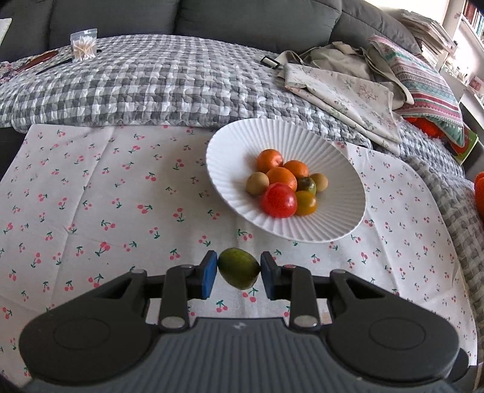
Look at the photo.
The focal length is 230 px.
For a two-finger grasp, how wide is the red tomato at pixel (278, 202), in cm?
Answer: Somewhere near 3.7 cm.
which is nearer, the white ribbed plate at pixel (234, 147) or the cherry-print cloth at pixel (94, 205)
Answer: It looks like the cherry-print cloth is nearer.
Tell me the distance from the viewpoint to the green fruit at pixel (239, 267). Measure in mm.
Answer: Depth: 134 mm.
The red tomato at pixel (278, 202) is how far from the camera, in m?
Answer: Estimated at 0.221 m.
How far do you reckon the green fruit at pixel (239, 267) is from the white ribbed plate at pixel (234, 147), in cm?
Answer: About 19.1 cm apart.
